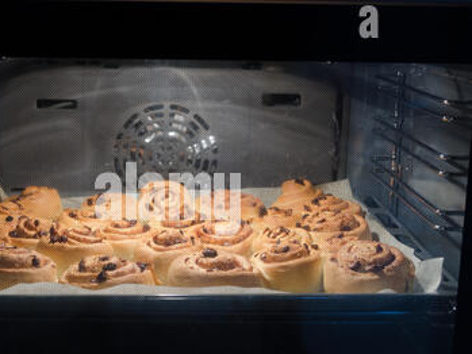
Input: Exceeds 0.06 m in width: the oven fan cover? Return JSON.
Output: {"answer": true}
